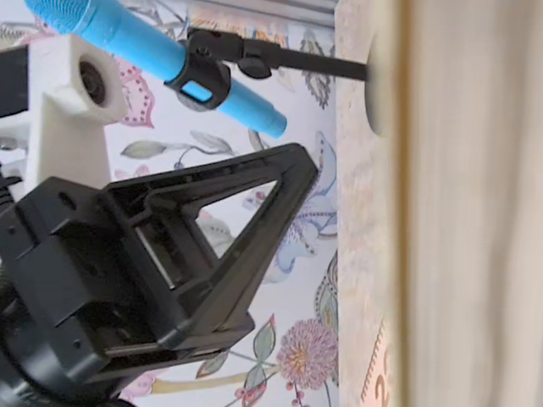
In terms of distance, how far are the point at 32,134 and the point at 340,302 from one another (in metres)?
0.530

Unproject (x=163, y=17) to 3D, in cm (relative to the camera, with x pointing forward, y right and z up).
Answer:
(85.0, -12.3, 21.9)

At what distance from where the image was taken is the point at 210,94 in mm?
572

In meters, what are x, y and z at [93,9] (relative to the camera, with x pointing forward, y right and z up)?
(0.507, -0.121, 0.131)

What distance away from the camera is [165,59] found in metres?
0.544

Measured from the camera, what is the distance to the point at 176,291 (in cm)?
23.6

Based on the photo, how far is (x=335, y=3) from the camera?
2.851 ft

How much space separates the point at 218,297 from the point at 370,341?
42.7 cm

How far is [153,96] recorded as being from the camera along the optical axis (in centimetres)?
82.9

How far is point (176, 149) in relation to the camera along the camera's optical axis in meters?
0.821

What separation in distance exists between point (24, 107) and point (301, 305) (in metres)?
0.578

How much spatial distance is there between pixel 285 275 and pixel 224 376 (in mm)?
149

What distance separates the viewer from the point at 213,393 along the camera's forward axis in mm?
782

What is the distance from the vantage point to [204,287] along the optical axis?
23.9cm

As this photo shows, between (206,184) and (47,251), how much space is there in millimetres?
61

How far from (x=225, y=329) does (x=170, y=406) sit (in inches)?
22.44

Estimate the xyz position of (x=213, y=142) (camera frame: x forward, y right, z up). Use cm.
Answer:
(83.1, -6.6, 7.1)

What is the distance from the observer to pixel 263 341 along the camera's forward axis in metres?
0.802
